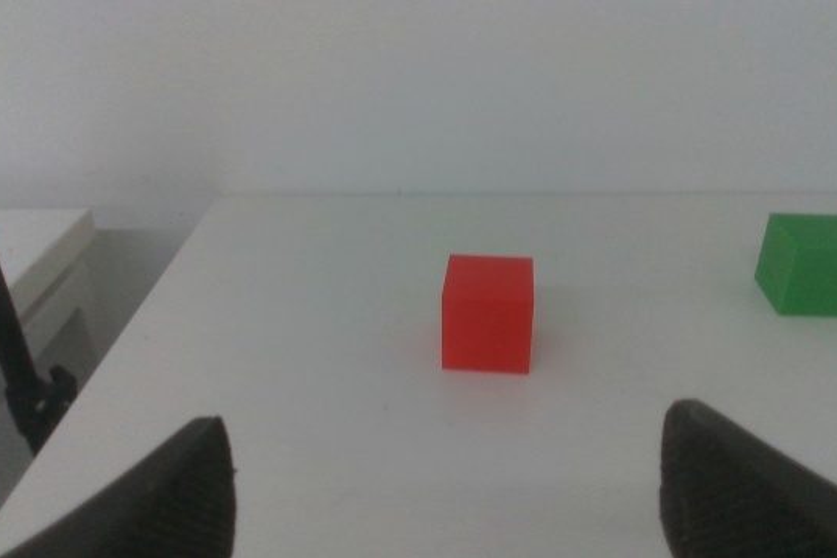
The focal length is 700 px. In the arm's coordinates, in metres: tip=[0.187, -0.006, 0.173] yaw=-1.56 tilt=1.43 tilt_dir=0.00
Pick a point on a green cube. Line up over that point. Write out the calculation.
Green cube: pixel (817, 266)
Spot straight below the gripper: below the picture
Error right in the picture ≈ 0.247 m
Error up in the picture ≈ 0.309 m
Picture right, in the arm's axes = (cos(yaw), sin(yaw)) = (cos(-1.56), sin(-1.56)) = (0.011, -1.000)
Picture up, in the arm's axes = (-sin(yaw), cos(yaw)) = (1.000, 0.011)
Move = error right · picture right + error up · picture up = 0.247 · (0.011, -1.000) + 0.309 · (1.000, 0.011) = (0.312, -0.244) m
New position = tip + move = (0.187, -0.006) + (0.312, -0.244) = (0.499, -0.250) m
Length of the move = √(0.312² + (-0.244)²) = 0.396 m
Lined up before moving (within 0.02 m)? 0.396 ≥ 0.02, so no
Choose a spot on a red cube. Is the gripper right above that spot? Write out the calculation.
Red cube: pixel (487, 313)
Spot straight below the gripper: below the picture
Error right in the picture ≈ 0.032 m
Error up in the picture ≈ 0.253 m
Picture right, in the arm's axes = (cos(yaw), sin(yaw)) = (cos(-1.56), sin(-1.56)) = (0.011, -1.000)
Picture up, in the arm's axes = (-sin(yaw), cos(yaw)) = (1.000, 0.011)
Move = error right · picture right + error up · picture up = 0.032 · (0.011, -1.000) + 0.253 · (1.000, 0.011) = (0.253, -0.029) m
New position = tip + move = (0.187, -0.006) + (0.253, -0.029) = (0.440, -0.035) m
Length of the move = √(0.253² + (-0.029)²) = 0.255 m
Lined up (within 0.02 m)? 0.255 ≥ 0.02, so no
